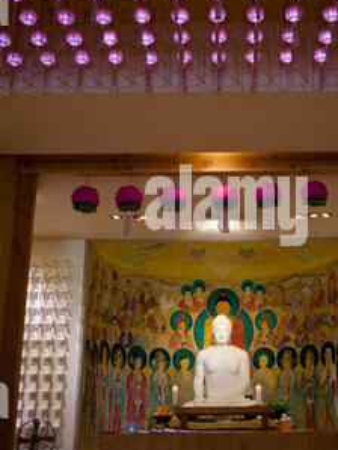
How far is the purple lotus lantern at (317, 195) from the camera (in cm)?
619.1
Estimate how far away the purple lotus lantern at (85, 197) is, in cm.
614.8
